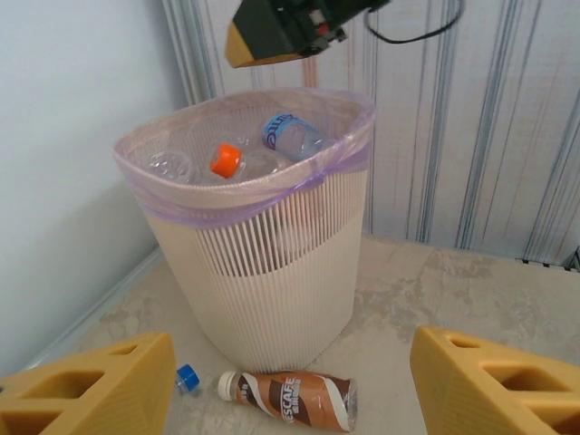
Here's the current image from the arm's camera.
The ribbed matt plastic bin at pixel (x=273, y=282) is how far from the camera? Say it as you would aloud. Thirty-five centimetres.
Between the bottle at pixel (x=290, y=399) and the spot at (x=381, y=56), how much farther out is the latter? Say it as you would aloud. Nineteen centimetres.
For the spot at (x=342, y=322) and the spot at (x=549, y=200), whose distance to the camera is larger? The spot at (x=549, y=200).
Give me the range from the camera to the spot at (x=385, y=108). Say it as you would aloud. Sixty-one centimetres.
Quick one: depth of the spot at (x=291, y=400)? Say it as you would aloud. Thirty-eight centimetres.
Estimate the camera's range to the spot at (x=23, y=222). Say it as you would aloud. Fifty-four centimetres.
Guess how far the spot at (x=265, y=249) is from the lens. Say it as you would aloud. Thirty-three centimetres.
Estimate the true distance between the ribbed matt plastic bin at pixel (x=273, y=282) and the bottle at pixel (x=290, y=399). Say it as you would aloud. Fourteen centimetres.
